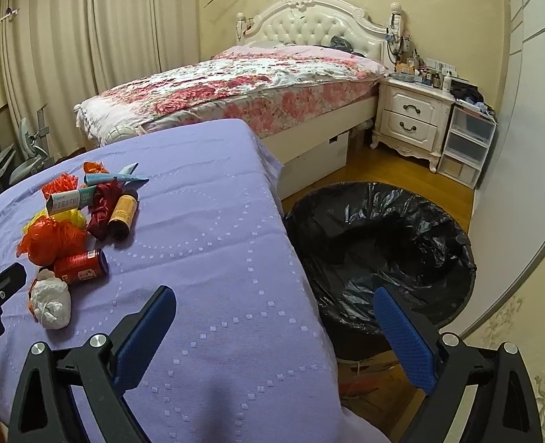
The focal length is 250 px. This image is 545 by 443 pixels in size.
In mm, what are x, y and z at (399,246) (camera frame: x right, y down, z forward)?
(214, 42, 377)

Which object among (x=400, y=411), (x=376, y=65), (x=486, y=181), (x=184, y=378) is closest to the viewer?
(x=184, y=378)

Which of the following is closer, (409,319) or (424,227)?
(409,319)

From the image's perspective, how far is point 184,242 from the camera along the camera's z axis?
0.678 ft

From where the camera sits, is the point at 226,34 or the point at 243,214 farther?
the point at 226,34

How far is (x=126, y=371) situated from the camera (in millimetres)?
59

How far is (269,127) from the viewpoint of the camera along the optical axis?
36.29 inches

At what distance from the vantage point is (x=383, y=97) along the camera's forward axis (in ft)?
4.741

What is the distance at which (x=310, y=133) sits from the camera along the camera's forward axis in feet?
3.766

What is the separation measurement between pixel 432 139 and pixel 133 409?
1.838 m

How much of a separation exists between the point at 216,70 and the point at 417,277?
4.561ft

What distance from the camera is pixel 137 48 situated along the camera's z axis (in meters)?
2.021

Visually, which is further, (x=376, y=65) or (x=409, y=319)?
(x=376, y=65)

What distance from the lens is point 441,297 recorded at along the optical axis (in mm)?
260

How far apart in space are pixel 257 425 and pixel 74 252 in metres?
0.210

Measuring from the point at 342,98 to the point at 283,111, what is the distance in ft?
1.533

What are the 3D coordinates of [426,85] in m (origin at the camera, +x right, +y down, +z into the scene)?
(1.090, -0.968, 1.312)

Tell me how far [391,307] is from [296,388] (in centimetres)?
7.3

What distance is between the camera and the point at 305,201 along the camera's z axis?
0.363 metres

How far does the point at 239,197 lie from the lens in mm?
249

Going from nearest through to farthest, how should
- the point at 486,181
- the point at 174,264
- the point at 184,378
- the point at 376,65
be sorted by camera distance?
1. the point at 184,378
2. the point at 174,264
3. the point at 486,181
4. the point at 376,65

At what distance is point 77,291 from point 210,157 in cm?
23.8

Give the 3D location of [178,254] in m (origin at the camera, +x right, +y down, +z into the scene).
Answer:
(-0.079, 0.028, 0.197)
